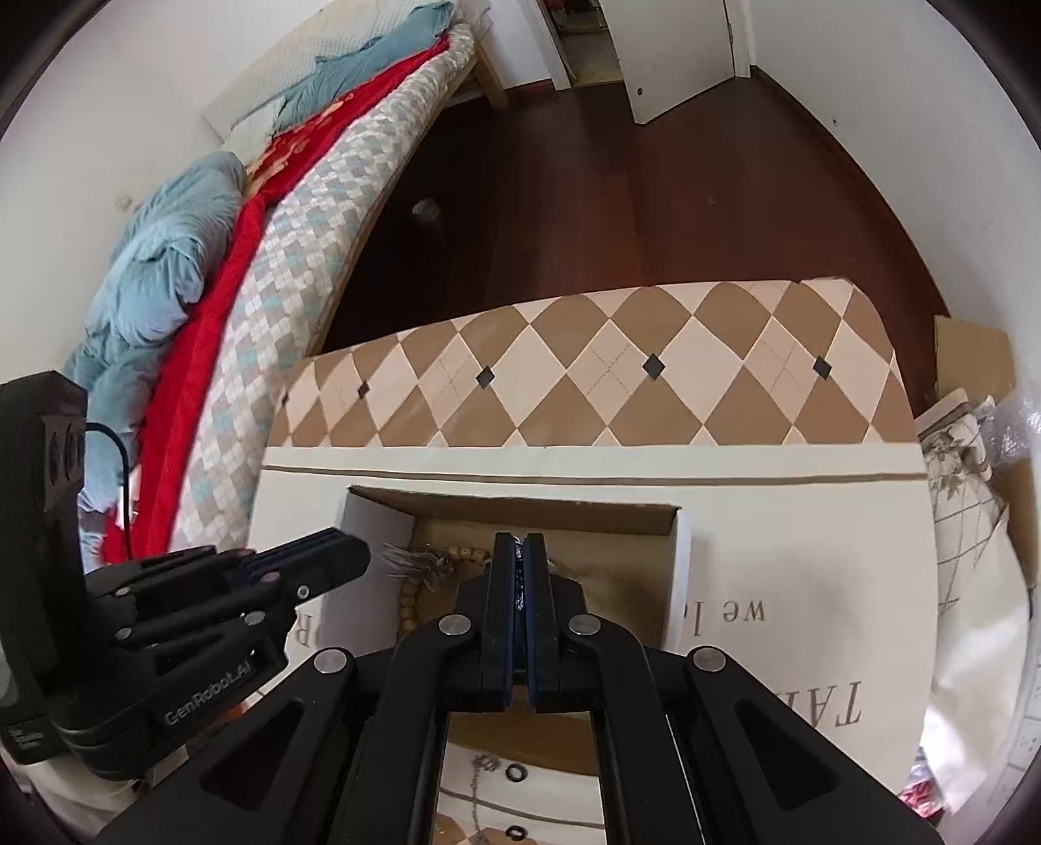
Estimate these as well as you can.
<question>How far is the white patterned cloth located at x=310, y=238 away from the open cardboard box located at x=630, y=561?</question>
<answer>It comes to 24.6 inches.</answer>
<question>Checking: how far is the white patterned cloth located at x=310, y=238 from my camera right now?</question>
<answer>It's about 20.1 inches away.</answer>
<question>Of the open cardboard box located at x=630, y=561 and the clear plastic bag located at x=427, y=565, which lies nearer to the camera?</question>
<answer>The closer one is the open cardboard box.</answer>
